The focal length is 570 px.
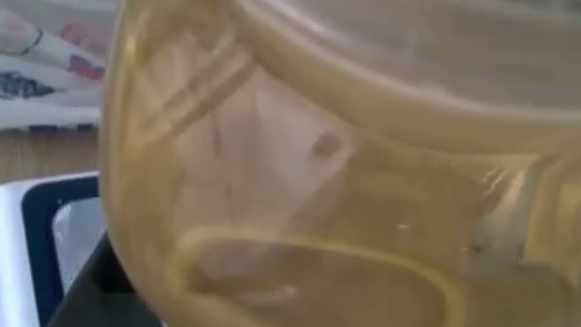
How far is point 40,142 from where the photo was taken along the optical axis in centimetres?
35.0

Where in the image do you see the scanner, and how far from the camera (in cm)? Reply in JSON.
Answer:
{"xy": [38, 279], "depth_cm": 25.7}

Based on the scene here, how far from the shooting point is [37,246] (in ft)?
0.862

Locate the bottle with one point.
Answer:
(445,184)

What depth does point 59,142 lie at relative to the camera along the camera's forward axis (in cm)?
35.6

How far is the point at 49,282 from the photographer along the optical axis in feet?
0.845

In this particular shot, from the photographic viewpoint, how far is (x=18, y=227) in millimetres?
264

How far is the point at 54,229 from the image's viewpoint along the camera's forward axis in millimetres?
271

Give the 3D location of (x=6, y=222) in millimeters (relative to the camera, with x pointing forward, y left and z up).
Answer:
(265, 131, -27)

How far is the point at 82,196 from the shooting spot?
0.285 meters

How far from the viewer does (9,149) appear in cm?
33.8
